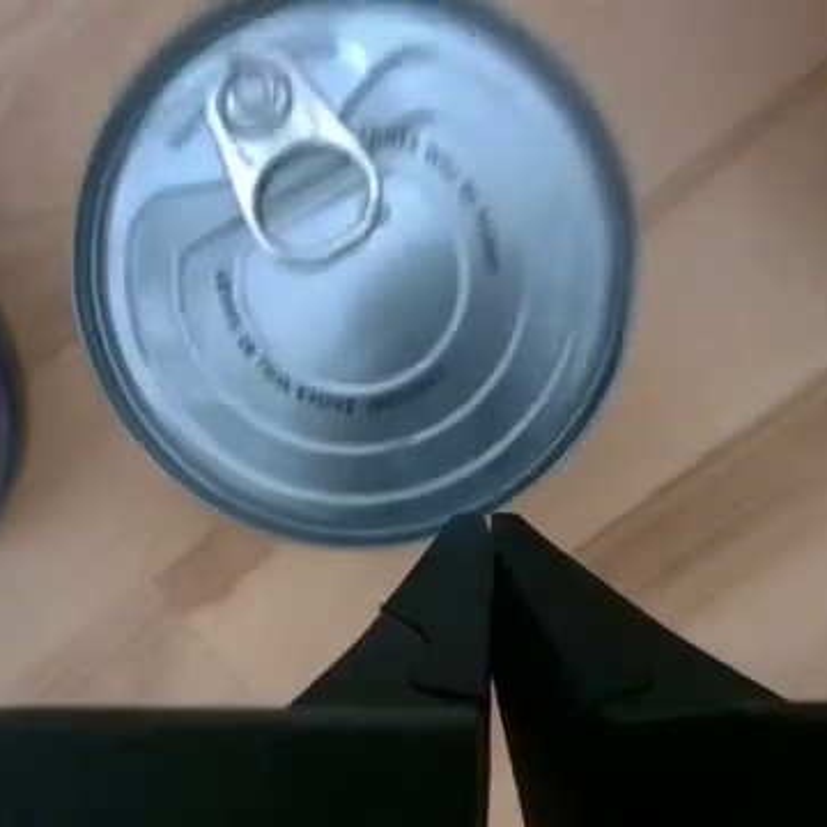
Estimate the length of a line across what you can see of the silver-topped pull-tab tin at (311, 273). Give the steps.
Physical size ≈ 10.5 cm
Opposite edges: (74, 273), (632, 273)
Size in the image = 632 - 74 = 558 px
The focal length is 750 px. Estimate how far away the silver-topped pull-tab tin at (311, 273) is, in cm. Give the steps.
Distance from the camera = focal length * physical size / size in the image = 750 * 10.5 / 558 = 14.1 cm
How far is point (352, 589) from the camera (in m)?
0.151
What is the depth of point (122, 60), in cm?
13.8
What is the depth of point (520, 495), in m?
0.145
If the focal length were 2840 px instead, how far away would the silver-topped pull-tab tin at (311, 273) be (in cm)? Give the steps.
Distance from the camera = focal length * physical size / size in the image = 2840 * 10.5 / 558 = 53.4 cm
